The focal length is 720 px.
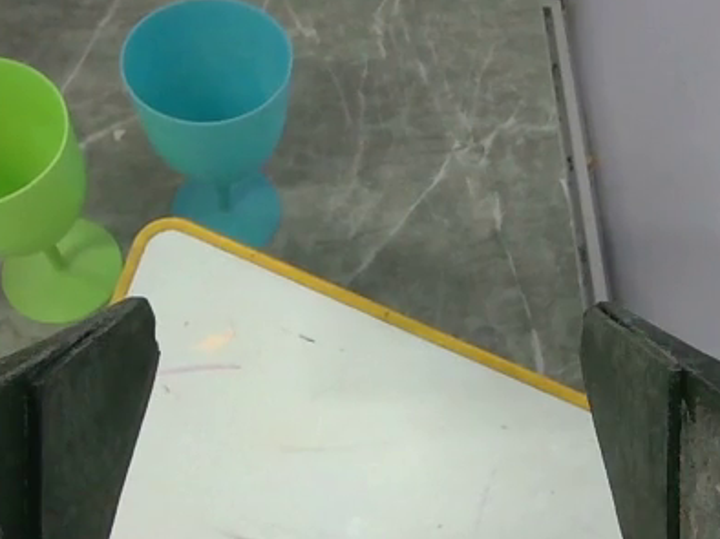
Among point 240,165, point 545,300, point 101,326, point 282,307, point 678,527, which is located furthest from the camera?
point 545,300

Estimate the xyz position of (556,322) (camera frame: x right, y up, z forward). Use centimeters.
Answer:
(13.9, -3.7, 50.6)

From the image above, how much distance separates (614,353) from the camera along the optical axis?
0.423 feet

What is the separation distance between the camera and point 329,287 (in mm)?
346

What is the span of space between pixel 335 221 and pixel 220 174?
135mm

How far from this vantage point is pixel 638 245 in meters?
0.533

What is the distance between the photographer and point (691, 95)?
0.465 metres

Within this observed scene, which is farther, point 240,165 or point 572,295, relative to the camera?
point 572,295

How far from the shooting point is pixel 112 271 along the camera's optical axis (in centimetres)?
48.2

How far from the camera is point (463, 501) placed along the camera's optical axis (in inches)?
13.88

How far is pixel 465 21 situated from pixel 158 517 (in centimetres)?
45.5

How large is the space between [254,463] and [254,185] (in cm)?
22.1

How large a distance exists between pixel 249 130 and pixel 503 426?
191 millimetres

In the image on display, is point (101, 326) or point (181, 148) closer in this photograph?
point (101, 326)

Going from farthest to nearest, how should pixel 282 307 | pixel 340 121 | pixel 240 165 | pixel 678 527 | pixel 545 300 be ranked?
pixel 340 121 → pixel 545 300 → pixel 240 165 → pixel 282 307 → pixel 678 527

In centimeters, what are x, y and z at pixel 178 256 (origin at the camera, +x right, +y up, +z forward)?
(-8.7, 0.6, 34.9)

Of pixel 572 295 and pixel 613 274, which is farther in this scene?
pixel 613 274

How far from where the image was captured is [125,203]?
50.5cm

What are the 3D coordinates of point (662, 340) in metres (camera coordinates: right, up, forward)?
(0.050, -0.012, 0.118)

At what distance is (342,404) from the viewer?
1.154 feet

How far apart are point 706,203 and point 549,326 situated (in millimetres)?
133

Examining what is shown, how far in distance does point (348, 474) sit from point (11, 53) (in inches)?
16.20

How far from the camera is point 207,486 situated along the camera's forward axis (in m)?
0.365
